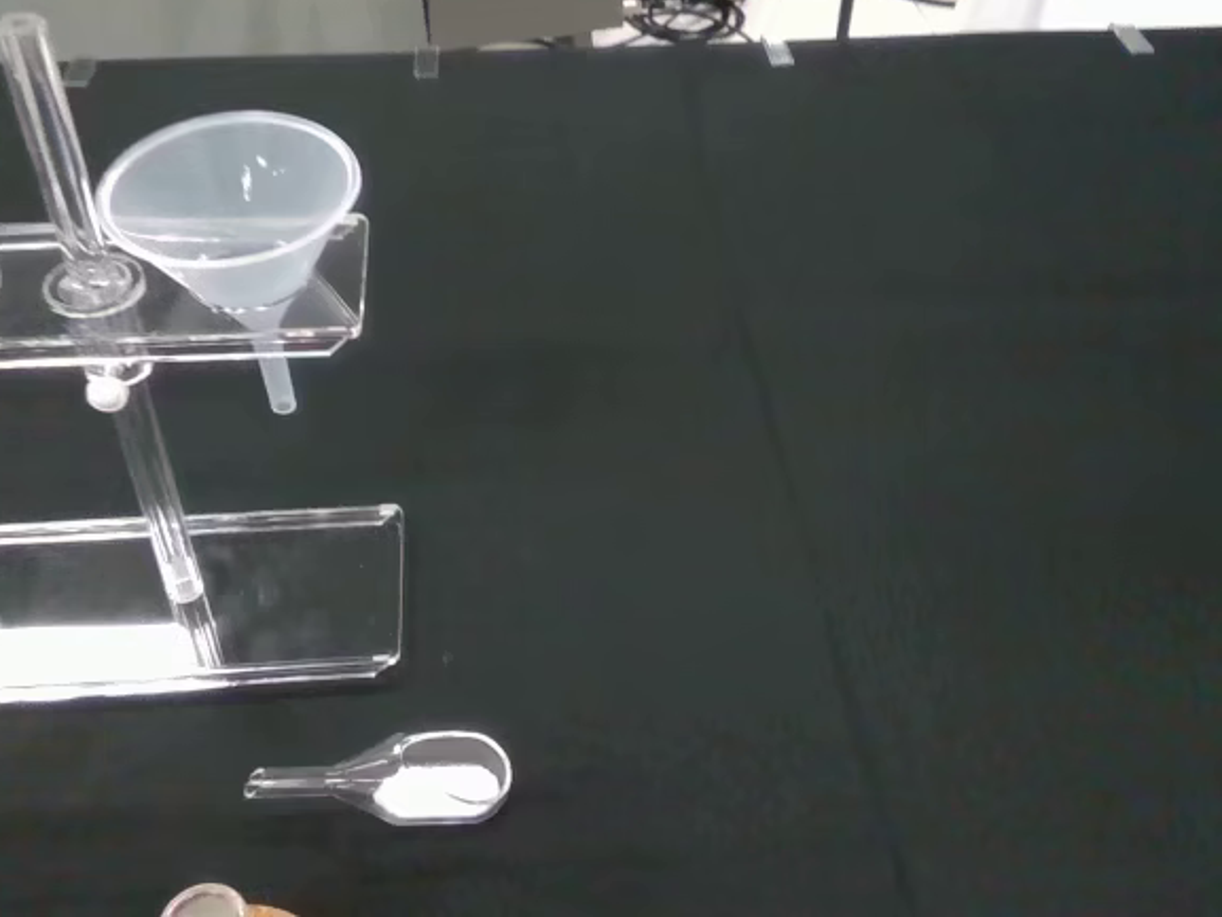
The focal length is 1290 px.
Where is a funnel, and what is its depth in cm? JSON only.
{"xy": [231, 210], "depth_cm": 49.3}
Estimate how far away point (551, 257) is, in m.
0.81
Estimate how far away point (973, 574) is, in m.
0.62
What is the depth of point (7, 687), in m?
0.57
